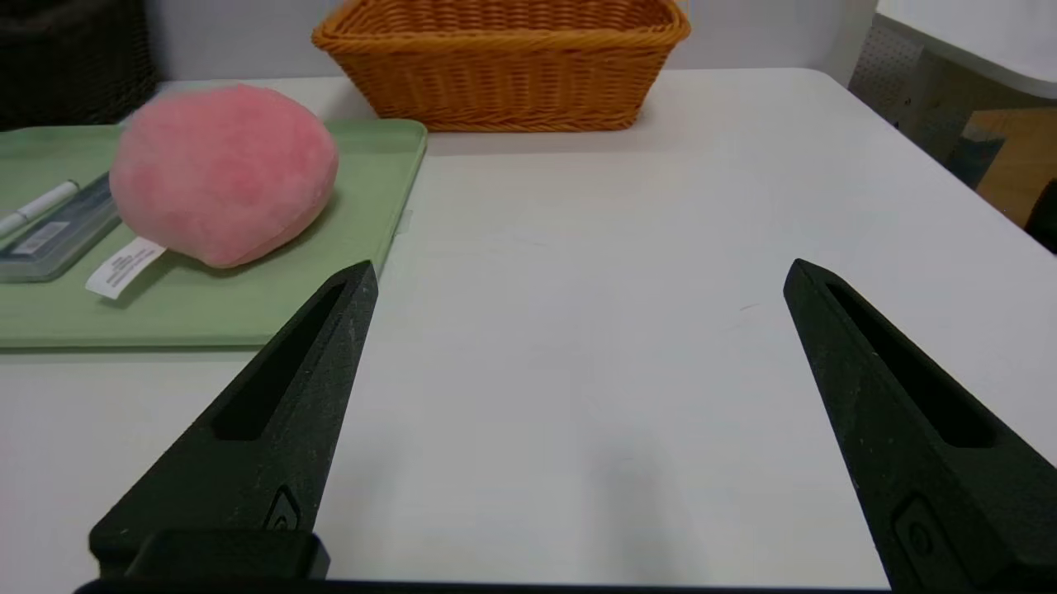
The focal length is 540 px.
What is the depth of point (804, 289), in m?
0.111
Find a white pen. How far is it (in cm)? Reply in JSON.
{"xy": [63, 190], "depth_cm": 39.4}
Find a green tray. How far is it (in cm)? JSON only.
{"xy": [188, 306], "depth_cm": 29.7}
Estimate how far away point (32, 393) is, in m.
0.255
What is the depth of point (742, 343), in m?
0.268
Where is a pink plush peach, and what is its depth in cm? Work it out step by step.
Position in the image: (225, 162)
Edges: (188, 254), (258, 88)
Size in pixels = √((258 − 188)² + (254 − 88)²) = 180 px
Real size ≈ 10.4 cm
Distance from the camera = focal length × real size / size in pixels = 540 × 10.4 / 180 = 31.2 cm
